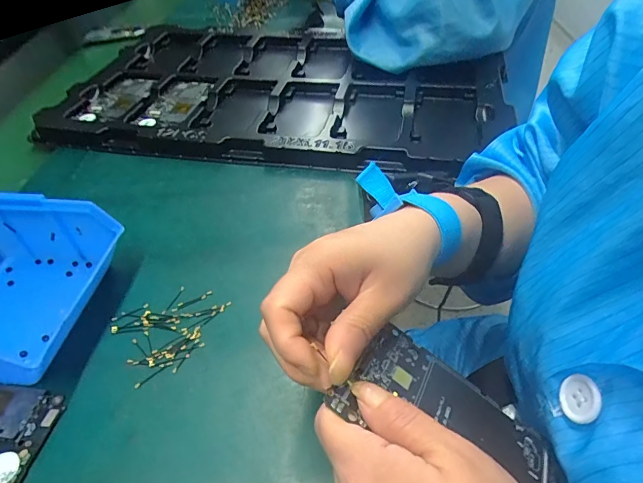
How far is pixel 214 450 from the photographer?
9.49 inches

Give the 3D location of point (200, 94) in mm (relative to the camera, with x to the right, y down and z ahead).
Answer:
(-160, -194, 534)

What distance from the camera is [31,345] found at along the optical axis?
29.6 cm

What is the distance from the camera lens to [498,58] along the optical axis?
1.720 feet

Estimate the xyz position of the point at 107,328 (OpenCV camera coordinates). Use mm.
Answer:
(-160, 65, 304)

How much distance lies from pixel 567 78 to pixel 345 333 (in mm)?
200

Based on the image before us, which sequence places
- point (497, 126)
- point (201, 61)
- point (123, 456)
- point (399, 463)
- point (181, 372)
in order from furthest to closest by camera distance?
point (201, 61) → point (497, 126) → point (181, 372) → point (123, 456) → point (399, 463)

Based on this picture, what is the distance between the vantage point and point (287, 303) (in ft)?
0.61

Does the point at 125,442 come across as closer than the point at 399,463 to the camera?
No

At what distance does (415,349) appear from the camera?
0.22 meters

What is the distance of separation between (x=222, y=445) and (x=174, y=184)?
268 millimetres

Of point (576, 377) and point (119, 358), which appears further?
point (119, 358)

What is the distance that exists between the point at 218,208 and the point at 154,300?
0.368 ft

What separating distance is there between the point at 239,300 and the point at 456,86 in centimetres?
38.5

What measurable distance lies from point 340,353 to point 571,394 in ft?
0.34

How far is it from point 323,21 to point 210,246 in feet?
1.81

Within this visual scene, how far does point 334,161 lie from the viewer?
41.8 cm

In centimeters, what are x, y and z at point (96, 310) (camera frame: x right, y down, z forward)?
(-17.3, 5.3, 31.1)

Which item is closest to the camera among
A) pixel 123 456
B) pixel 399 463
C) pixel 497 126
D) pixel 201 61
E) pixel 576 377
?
pixel 399 463

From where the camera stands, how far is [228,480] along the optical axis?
0.750 ft

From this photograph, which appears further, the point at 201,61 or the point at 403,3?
the point at 201,61

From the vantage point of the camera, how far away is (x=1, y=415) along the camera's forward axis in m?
0.26

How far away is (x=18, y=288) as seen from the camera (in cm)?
33.3
